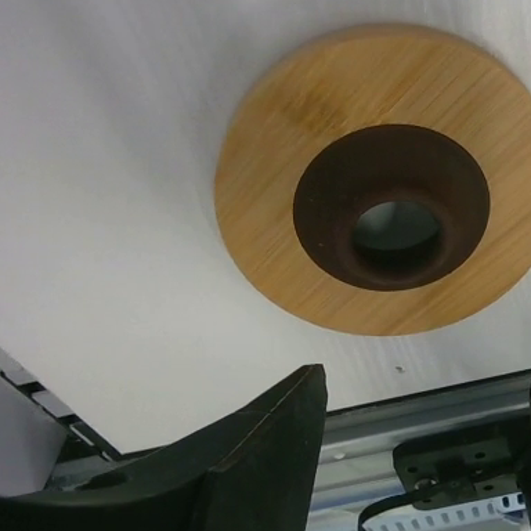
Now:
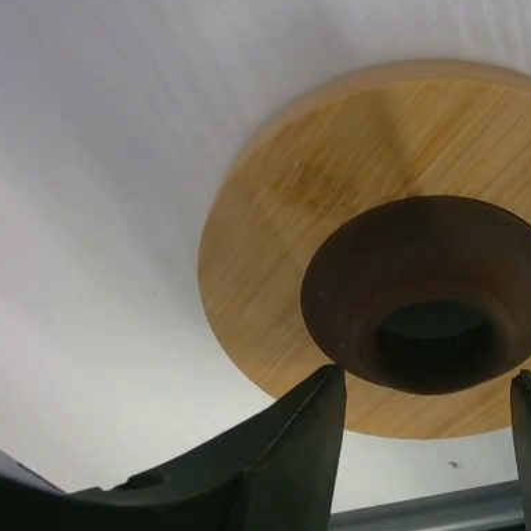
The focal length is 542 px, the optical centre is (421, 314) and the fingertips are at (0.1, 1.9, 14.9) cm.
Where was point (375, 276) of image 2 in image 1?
[355, 181]
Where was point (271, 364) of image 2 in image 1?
[264, 259]
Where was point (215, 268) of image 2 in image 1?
[229, 173]
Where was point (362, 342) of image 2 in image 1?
[338, 241]
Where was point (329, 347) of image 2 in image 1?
[311, 247]
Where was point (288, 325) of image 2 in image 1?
[282, 224]
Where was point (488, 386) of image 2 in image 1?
[434, 286]
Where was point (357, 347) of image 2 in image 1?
[333, 246]
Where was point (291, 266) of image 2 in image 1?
[289, 174]
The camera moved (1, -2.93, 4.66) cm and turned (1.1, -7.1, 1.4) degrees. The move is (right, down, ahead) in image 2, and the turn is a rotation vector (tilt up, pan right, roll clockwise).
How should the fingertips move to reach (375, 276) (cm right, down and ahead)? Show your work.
Match in image 1: (355, 181)
Lens distortion: small
With the camera's turn undone = (355, 181) rotated by (-1.1, 7.1, -1.4) degrees = (420, 194)
Parallax in y = 194 - 276 = -82 px
Pixels from centre = 194 - 314 = -120 px
Depth = (focal length * move down - pixels from centre * move ahead) / parallax = (542 * (-2.93) - (-120) * 4.66) / (-82) = (-1588.06 - (-559.2)) / (-82) = -1028.86 / (-82) = 12.5 cm
Right of the camera = (x - centre x) * depth / focal length = (375 - 421) * 12.5 / 542 = -1.1 cm
Down from the camera = (y - centre y) * depth / focal length = (276 - 314) * 12.5 / 542 = -0.9 cm
From the fingertips = (right, down, depth) - fingertips = (-1.1, -0.9, 12.5) - (0.1, 1.9, 14.9) = (-1.2, -2.8, -2.4) cm
Would closing now pinch that exact spot? no
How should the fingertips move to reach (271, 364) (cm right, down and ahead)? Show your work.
Match in image 1: (264, 259)
Lens distortion: small
With the camera's turn undone = (264, 259) rotated by (-1.1, 7.1, -1.4) degrees = (334, 274)
Parallax in y = 274 - 364 = -90 px
Pixels from centre = 274 - 314 = -40 px
Depth = (focal length * move down - pixels from centre * move ahead) / parallax = (542 * (-2.93) - (-40) * 4.66) / (-90) = (-1588.06 - (-186.4)) / (-90) = -1401.66 / (-90) = 15.6 cm
Right of the camera = (x - centre x) * depth / focal length = (271 - 421) * 15.6 / 542 = -4.3 cm
Down from the camera = (y - centre y) * depth / focal length = (364 - 314) * 15.6 / 542 = 1.4 cm
From the fingertips = (right, down, depth) - fingertips = (-4.3, 1.4, 15.6) - (0.1, 1.9, 14.9) = (-4.4, -0.5, 0.7) cm
Would closing now pinch that exact spot? maybe
